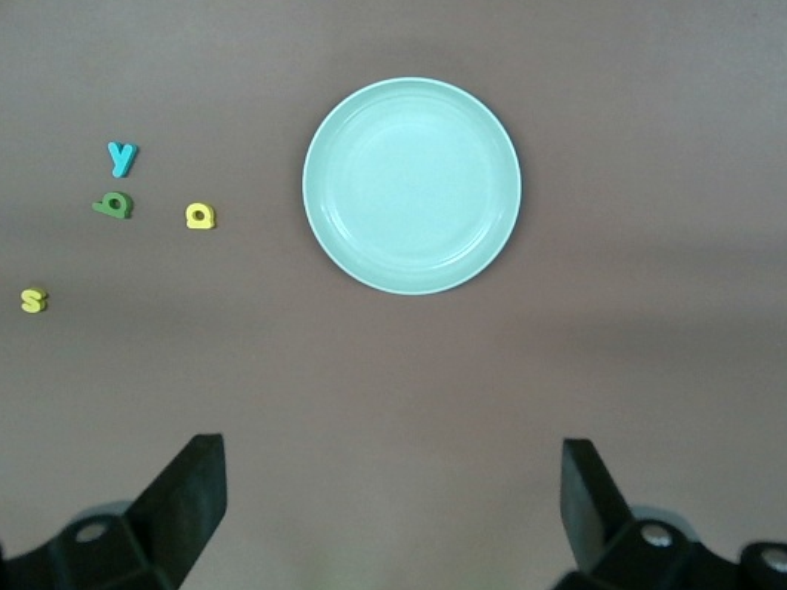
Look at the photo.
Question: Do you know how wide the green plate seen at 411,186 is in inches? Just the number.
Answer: 7.8

